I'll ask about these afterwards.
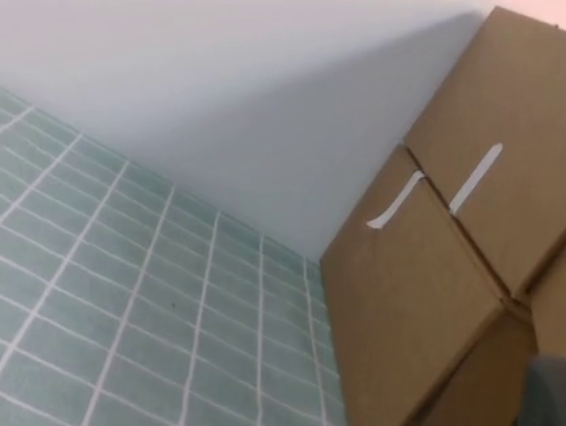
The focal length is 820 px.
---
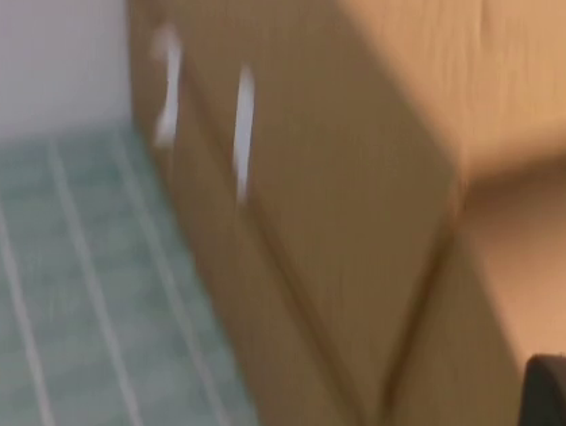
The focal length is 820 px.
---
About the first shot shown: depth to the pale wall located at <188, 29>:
71.3 cm.
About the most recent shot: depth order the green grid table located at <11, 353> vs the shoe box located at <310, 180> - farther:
The green grid table.
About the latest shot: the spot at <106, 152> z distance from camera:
61.6 cm.
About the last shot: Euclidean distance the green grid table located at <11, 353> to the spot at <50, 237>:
9.3 cm.
